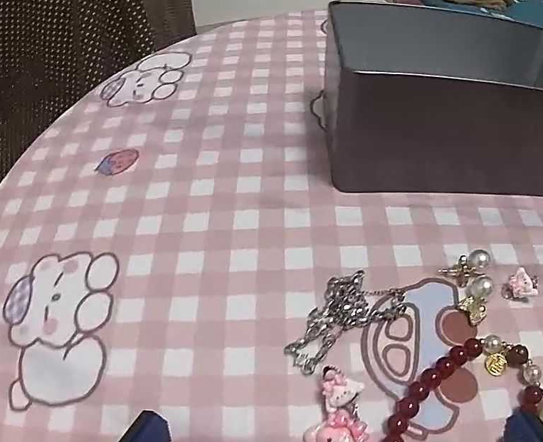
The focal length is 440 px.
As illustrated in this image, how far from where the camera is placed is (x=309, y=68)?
0.312 metres

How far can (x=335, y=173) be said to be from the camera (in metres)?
0.217

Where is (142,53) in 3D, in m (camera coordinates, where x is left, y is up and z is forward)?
(0.235, 0.301, 0.724)

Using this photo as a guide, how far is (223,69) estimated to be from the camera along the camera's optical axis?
31.8 cm

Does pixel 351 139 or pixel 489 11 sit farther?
pixel 489 11

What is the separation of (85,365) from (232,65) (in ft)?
0.783

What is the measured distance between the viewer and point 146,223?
0.215 metres

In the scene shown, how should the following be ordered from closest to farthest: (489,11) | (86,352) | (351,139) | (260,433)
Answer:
(260,433)
(86,352)
(351,139)
(489,11)

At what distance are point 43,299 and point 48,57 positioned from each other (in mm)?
679

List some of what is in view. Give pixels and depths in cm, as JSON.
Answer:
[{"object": "pink-and-white checked cloth", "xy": [225, 216], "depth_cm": 21.4}, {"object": "dark rectangular tin box", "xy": [452, 102], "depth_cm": 17.7}]

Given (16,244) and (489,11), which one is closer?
(16,244)

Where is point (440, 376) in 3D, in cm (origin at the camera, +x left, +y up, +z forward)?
(-6.1, -5.6, 14.5)

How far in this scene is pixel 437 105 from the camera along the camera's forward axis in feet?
0.585

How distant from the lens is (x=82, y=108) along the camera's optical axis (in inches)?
11.94

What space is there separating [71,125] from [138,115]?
2.07 inches

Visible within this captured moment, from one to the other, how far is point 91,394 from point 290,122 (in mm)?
186

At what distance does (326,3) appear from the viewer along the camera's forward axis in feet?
4.167

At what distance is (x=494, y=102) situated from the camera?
174 millimetres
